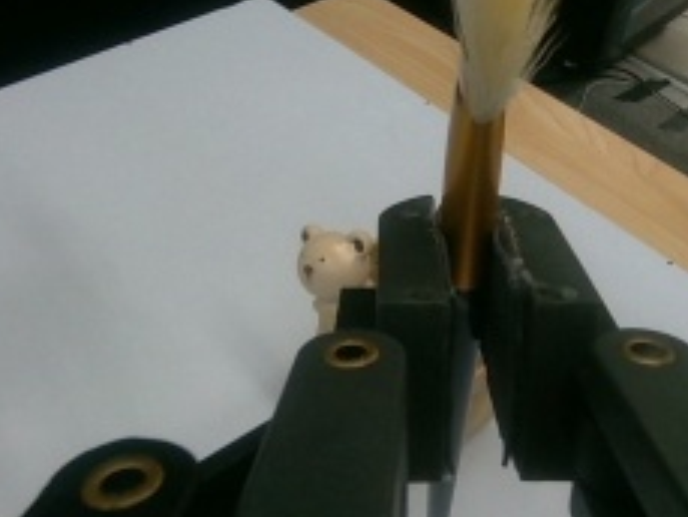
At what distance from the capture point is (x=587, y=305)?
7.7 cm

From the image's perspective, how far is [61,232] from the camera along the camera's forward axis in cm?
39.3

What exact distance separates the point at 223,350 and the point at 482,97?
0.873 feet

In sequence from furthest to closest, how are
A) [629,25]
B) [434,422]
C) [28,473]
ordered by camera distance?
[629,25]
[28,473]
[434,422]

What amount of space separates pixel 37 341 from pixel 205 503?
312mm

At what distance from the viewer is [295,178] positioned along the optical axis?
16.46 inches

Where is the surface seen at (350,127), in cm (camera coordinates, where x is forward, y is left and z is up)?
(45.1, -0.5, 8.9)

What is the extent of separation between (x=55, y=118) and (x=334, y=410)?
0.455m

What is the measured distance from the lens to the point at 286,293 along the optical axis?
357 millimetres

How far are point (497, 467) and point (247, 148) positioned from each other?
0.857ft

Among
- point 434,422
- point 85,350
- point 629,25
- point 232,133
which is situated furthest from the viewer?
point 629,25

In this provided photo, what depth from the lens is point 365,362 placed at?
7.4 centimetres

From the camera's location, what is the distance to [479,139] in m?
0.092

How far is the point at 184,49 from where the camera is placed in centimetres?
52.0

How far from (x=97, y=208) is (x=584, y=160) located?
1.060ft

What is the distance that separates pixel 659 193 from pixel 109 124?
0.376 m

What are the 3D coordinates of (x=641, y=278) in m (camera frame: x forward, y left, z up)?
(0.352, -0.168, -0.011)

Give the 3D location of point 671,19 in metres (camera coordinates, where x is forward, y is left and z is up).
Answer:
(1.820, -0.954, 0.697)

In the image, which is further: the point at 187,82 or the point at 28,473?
the point at 187,82

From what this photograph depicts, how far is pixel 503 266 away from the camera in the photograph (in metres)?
0.090

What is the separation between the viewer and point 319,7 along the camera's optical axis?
600mm

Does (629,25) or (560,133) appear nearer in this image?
(560,133)

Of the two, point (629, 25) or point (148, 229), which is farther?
point (629, 25)
